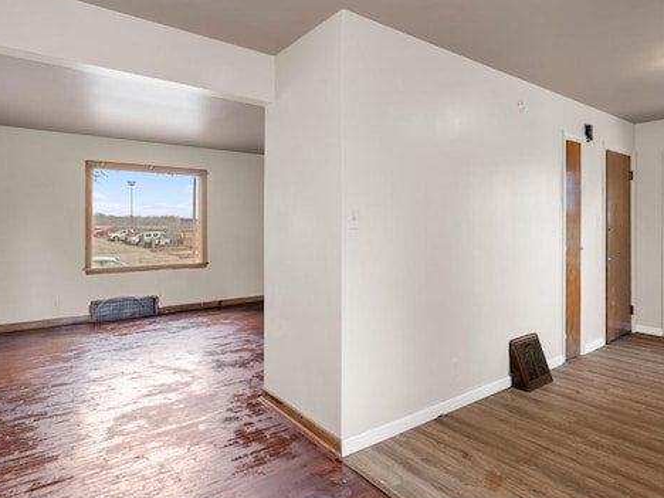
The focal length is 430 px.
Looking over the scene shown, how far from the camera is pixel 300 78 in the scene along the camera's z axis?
2.75 meters

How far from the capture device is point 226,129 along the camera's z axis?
17.7 ft

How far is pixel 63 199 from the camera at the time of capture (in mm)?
5514

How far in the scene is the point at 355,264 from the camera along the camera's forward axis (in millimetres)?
2536

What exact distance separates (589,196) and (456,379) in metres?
2.68

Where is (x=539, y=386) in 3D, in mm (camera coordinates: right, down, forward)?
(1687, 1126, 3639)

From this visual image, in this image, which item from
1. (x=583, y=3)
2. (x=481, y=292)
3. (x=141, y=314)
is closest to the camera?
(x=583, y=3)

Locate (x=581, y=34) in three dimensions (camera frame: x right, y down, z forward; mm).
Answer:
(1603, -1390, 2892)

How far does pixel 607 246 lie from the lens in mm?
4930

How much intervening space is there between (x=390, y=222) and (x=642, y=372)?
3030 mm

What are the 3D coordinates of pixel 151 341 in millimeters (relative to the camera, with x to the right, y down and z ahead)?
(-2108, 1071, 4830)

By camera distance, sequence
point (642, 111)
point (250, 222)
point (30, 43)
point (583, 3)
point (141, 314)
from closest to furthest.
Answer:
point (30, 43), point (583, 3), point (642, 111), point (141, 314), point (250, 222)

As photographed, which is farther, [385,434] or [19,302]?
[19,302]

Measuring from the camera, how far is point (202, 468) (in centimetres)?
232

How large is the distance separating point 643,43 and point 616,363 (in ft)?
9.34

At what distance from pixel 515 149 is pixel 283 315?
2.34 metres

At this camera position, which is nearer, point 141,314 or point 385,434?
point 385,434

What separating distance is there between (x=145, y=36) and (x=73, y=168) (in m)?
3.92

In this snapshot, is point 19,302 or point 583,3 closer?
point 583,3

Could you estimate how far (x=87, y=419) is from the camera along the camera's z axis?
2.85m

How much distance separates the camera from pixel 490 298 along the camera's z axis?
11.2 feet

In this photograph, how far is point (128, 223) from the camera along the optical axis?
6082 mm

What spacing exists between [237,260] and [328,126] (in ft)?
16.6
